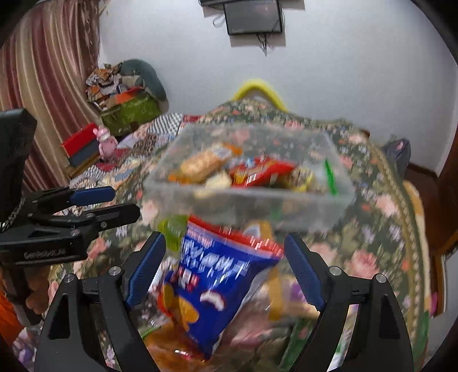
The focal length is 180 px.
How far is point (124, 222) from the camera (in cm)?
13.1
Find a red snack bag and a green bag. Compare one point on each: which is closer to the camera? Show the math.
Red snack bag: at (258, 171), depth ≈ 21.8 cm
Green bag: at (142, 109), depth ≈ 137.9 cm
Depths: 21.8 < 137.9
Answer: red snack bag
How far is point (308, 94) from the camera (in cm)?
108.7
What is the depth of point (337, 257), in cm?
17.8
